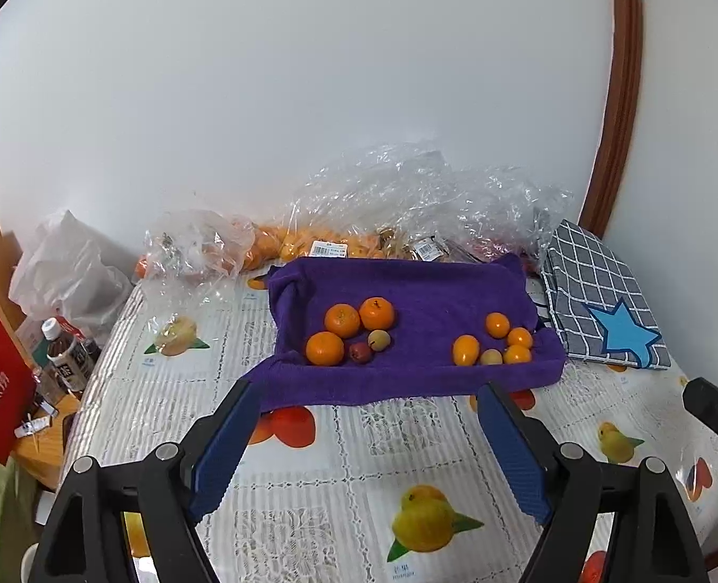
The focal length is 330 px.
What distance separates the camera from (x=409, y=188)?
0.54 m

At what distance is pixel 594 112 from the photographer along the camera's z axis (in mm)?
519

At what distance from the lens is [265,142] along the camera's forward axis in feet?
1.62

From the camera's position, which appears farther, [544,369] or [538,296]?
[538,296]

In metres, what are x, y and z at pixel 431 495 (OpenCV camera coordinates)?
(0.061, 0.176, 0.236)

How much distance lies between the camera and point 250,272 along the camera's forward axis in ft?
1.62

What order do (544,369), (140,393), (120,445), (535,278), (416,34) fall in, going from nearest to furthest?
(120,445), (140,393), (544,369), (416,34), (535,278)

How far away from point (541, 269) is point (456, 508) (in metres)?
0.41

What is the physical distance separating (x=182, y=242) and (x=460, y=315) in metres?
0.41

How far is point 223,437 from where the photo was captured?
82 millimetres

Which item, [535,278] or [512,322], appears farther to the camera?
[535,278]

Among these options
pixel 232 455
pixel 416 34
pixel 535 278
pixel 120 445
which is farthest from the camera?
pixel 535 278

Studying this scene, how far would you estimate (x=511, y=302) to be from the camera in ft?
1.47

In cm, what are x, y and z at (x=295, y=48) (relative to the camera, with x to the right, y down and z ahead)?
(-10.5, -39.2, 41.0)

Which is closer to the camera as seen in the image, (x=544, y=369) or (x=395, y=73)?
(x=544, y=369)

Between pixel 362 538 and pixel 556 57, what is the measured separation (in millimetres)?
826

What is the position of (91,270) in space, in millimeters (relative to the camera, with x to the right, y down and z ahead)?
(-457, -38, 416)

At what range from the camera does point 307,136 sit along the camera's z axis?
1.648 ft

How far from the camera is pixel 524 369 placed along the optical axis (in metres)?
0.32

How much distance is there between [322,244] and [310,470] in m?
0.35

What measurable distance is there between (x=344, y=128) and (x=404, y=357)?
1.272ft

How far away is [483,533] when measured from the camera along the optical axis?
20.2 cm

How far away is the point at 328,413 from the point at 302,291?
0.571 ft
